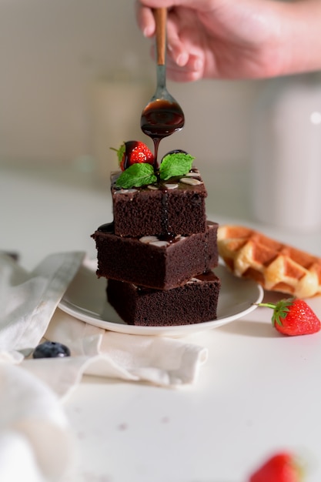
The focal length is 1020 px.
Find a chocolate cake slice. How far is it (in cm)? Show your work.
Position in the image: (155, 256)
Opposite edges: (98, 258), (218, 256)
Span in the image = √((218 - 98)² + (258 - 256)²) = 120 px
Actual span ≈ 8.0 cm
Depth = focal length · actual span / span in the image = 1020 · 8.0 / 120 = 68.0 cm
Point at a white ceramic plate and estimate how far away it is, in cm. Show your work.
Position in the image: (107, 317)
Opposite edges: (59, 305), (261, 300)
Span in the image = √((261 - 59)² + (305 - 300)²) = 202 px
Actual span ≈ 14.3 cm
Depth = focal length · actual span / span in the image = 1020 · 14.3 / 202 = 72.2 cm
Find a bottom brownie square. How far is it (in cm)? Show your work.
Position in the image: (166, 302)
Opposite edges: (111, 304), (217, 299)
Span in the image = √((217 - 111)² + (304 - 299)²) = 106 px
Actual span ≈ 7.1 cm
Depth = focal length · actual span / span in the image = 1020 · 7.1 / 106 = 68.3 cm
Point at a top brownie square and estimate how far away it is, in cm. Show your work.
Position in the image: (161, 207)
Opposite edges: (113, 212), (204, 202)
Span in the image = √((204 - 113)² + (212 - 202)²) = 92 px
Actual span ≈ 6.0 cm
Depth = focal length · actual span / span in the image = 1020 · 6.0 / 92 = 66.5 cm
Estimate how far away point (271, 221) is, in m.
0.960
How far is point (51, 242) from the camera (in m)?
0.926
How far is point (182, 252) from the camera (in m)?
0.677
